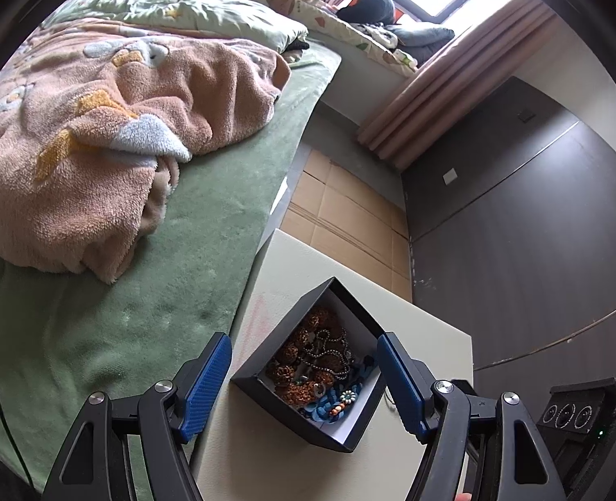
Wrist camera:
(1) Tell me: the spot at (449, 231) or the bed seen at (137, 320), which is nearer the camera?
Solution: the bed seen at (137, 320)
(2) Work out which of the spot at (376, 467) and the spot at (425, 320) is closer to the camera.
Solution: the spot at (376, 467)
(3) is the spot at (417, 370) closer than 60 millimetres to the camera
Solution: nope
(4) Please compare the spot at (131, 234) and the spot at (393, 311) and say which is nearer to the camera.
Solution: the spot at (131, 234)
